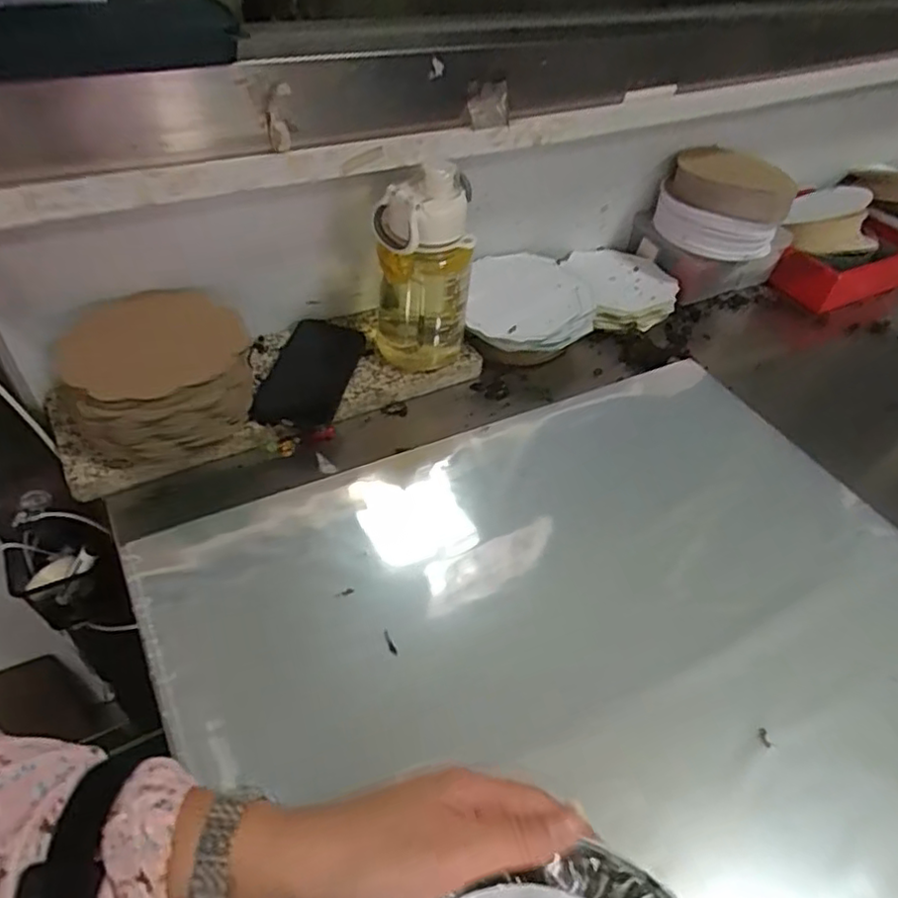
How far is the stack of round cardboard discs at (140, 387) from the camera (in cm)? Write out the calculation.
Opposite edges: (53, 373), (252, 373)
Actual size ≈ 17.0 cm
Size in pixels = 252 − 53 = 199 px
Focal length ≈ 640 px
Distance = focal length × actual size / size in pixels = 640 × 17.0 / 199 = 54.7 cm
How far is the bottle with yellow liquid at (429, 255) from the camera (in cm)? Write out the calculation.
Opposite edges: (424, 165), (422, 371)
Actual size ≈ 20.0 cm
Size in pixels = √((424 − 422)² + (371 − 165)²) = 206 px
Distance = focal length × actual size / size in pixels = 640 × 20.0 / 206 = 62.1 cm
